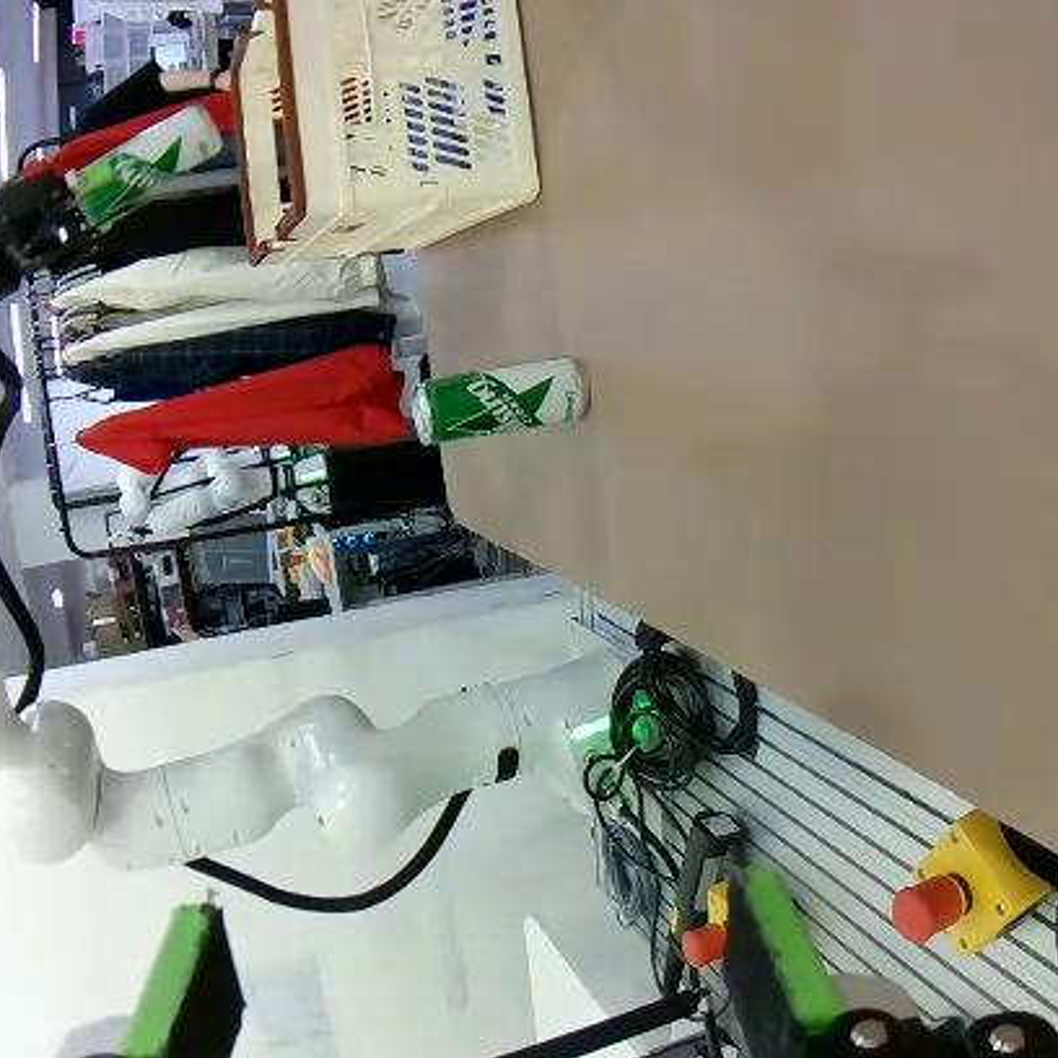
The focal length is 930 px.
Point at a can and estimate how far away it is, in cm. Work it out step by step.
Position in the image: (527, 395)
Edges: (414, 414), (585, 386)
Size in the image = sqrt((585 - 414)^2 + (414 - 386)^2) = 173 px
Actual size ≈ 14.0 cm
Distance = focal length * actual size / size in the image = 930 * 14.0 / 173 = 75.3 cm
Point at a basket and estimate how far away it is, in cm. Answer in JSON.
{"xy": [387, 84], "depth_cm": 65.1}
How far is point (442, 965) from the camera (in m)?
2.198
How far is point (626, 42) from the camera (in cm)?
54.4
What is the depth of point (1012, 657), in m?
0.374
